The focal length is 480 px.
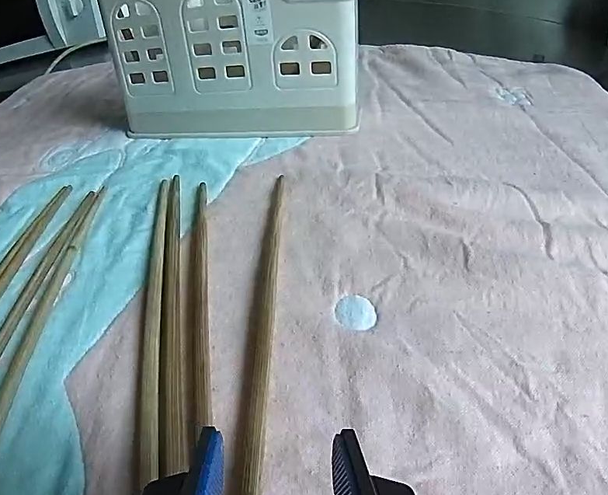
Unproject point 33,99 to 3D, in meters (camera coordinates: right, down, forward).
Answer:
(-0.343, -0.206, 0.533)

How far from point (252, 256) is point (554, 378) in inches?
6.28

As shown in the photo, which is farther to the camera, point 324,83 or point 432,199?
point 324,83

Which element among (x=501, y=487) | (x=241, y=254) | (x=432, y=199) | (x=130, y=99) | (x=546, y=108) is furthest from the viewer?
(x=546, y=108)

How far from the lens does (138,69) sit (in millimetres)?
345

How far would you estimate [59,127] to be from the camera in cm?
43.1

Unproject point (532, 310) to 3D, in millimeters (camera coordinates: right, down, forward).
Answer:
(110, 27, 209)

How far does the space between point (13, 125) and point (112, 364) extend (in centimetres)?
41.5

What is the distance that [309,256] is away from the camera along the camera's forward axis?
0.805 ft

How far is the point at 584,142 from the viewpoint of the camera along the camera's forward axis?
35.2 cm

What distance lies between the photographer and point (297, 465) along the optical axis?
0.518ft

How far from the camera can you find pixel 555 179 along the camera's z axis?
30.1 centimetres

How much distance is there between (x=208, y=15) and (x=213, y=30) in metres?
0.01

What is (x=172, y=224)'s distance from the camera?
26.8cm

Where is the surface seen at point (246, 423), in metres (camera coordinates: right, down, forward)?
(-0.022, 0.066, 0.172)

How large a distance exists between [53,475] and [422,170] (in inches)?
10.77

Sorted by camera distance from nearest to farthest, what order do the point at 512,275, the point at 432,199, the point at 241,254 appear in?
the point at 512,275
the point at 241,254
the point at 432,199

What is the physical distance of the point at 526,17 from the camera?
948 millimetres

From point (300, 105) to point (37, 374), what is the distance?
0.25 meters

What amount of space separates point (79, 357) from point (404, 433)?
149mm

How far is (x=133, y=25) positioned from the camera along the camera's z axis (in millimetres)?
319

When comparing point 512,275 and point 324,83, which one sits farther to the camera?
point 324,83

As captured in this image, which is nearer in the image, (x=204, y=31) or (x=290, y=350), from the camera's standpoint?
(x=290, y=350)
